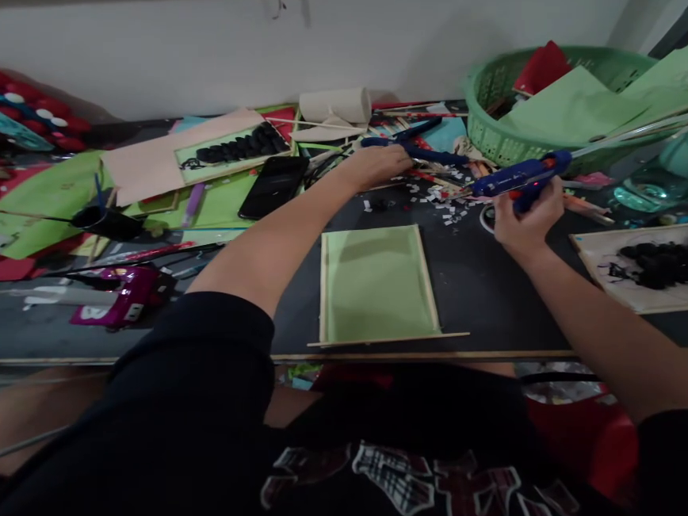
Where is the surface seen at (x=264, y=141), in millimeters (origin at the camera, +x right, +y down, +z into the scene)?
(-145, -289, 495)

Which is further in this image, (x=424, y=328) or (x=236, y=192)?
(x=236, y=192)

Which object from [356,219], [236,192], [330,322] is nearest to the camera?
[330,322]

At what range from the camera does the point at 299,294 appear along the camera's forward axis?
0.367m

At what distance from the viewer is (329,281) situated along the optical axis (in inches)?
14.25

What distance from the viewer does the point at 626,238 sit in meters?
0.288

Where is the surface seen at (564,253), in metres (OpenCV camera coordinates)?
(0.314, -0.008, 0.306)

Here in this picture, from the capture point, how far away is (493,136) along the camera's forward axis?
321 mm

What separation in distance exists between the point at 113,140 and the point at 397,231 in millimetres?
661

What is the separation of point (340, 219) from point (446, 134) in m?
0.300

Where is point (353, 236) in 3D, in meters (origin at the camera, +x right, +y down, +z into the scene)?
(0.016, -0.044, 0.386)

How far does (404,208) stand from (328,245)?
142 millimetres

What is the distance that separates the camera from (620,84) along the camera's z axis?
342 mm

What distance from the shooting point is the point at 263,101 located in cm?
57.2

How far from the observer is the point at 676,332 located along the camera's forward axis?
0.243 meters

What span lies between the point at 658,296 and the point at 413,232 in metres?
0.333

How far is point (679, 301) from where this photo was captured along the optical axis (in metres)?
0.243

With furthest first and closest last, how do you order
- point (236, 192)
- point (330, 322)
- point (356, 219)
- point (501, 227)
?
1. point (236, 192)
2. point (356, 219)
3. point (330, 322)
4. point (501, 227)

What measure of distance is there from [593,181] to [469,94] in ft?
0.852

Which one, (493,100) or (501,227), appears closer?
(501,227)

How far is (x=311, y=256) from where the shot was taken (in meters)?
0.389

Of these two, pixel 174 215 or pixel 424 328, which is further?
pixel 174 215

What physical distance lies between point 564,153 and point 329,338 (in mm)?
368
